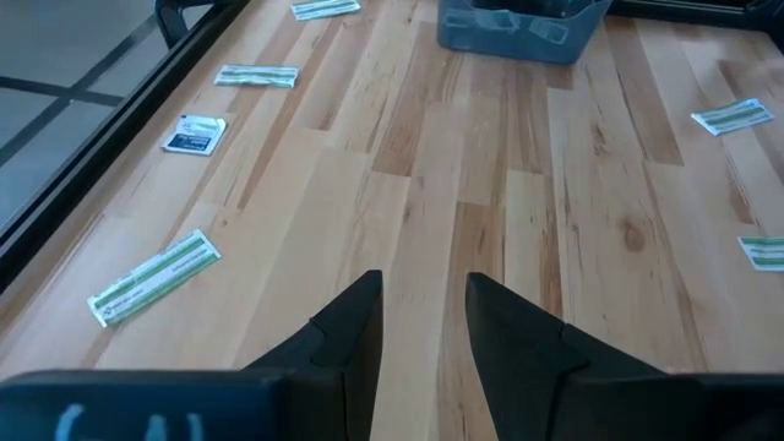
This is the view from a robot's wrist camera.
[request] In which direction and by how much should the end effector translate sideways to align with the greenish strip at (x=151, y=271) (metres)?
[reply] 0.200 metres to the left
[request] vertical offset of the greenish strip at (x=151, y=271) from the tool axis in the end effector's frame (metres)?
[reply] 0.083 metres down
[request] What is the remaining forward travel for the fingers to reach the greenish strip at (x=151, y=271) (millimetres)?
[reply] ~178 millimetres
